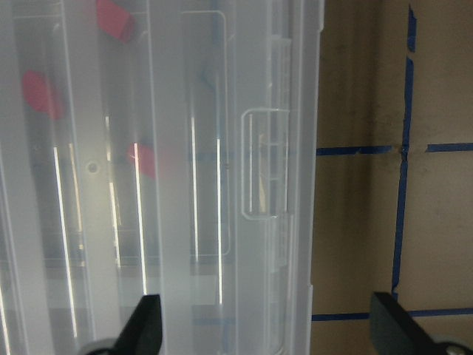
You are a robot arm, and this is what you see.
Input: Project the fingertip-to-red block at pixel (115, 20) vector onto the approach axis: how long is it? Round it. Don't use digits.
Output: Five inches
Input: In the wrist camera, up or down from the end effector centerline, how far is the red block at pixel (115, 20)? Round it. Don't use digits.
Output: Seven inches up
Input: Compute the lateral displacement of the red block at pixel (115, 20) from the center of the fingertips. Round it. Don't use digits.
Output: Four inches left
